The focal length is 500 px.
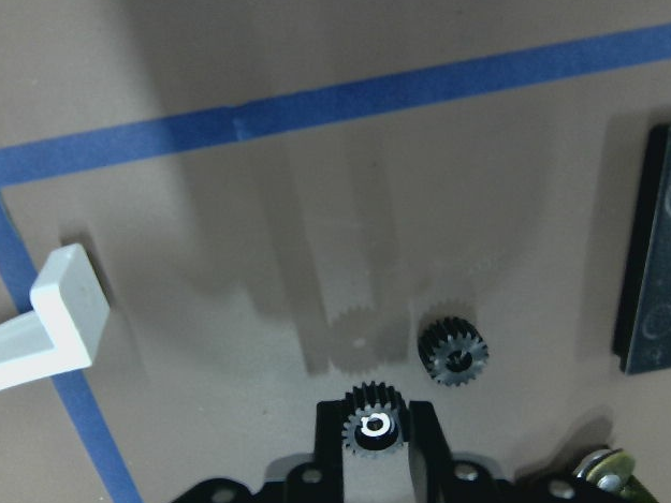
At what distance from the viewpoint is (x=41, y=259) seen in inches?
5.62

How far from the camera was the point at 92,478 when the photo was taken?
0.17m

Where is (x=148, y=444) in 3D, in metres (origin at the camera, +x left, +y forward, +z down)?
(0.065, 0.173, 0.067)

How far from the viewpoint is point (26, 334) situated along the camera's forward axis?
13.7 cm

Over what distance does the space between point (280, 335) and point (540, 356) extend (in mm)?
96

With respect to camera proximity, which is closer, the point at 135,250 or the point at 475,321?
the point at 135,250

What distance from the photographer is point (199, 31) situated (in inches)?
4.99

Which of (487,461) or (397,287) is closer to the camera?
(397,287)

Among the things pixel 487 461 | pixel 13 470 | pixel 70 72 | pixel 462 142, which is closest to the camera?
pixel 70 72

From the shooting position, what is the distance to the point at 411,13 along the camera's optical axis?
0.13 m

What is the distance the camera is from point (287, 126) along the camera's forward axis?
0.455 feet

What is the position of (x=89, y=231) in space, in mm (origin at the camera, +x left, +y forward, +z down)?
(70, 142, -6)

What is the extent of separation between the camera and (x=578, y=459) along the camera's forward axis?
0.21 meters

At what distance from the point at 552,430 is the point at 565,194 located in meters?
0.10

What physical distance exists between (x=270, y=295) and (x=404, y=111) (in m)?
0.07

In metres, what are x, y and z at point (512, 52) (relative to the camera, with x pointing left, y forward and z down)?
(-0.050, 0.140, -0.056)

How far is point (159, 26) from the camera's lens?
125mm

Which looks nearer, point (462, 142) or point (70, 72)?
point (70, 72)

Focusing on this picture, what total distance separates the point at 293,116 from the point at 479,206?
2.52 inches

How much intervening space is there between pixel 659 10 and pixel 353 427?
0.15m

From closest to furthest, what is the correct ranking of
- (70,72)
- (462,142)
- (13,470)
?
1. (70,72)
2. (462,142)
3. (13,470)

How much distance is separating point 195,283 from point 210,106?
5.3 centimetres

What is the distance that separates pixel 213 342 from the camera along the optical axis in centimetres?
16.1
